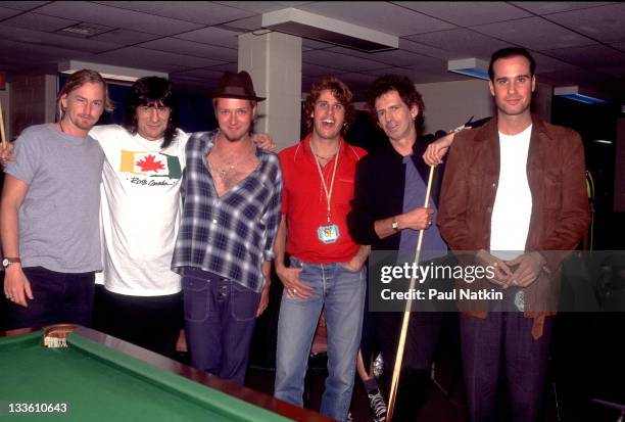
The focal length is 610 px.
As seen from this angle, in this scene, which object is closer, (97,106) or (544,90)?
(97,106)

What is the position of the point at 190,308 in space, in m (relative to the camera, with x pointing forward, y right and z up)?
(2.53, -0.51, -0.40)

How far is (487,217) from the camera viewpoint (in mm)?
2137

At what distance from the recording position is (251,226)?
8.49 feet

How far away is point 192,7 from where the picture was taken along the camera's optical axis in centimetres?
531

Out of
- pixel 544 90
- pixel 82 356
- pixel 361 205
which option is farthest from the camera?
pixel 544 90

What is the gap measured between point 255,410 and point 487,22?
16.6 feet

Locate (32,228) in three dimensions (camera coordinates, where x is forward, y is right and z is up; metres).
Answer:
(2.49, -1.15, -0.07)

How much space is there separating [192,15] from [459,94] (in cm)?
492

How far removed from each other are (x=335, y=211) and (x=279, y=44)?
13.3ft

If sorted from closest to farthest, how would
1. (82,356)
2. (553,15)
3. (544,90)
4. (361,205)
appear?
(82,356) < (361,205) < (553,15) < (544,90)

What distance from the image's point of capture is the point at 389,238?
2.51 m

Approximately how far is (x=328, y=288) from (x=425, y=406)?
163 cm

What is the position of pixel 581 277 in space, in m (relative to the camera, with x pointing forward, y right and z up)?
(4.40, 1.95, -0.48)

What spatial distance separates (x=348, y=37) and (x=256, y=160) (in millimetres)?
3740

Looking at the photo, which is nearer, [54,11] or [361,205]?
[361,205]

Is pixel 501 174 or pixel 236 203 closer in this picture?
pixel 501 174

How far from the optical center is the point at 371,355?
3547 millimetres

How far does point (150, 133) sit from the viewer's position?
105 inches

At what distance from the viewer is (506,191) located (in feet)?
7.00

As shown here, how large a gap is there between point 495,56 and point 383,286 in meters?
1.03

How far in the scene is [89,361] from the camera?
183cm

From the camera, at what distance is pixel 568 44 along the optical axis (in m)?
6.48
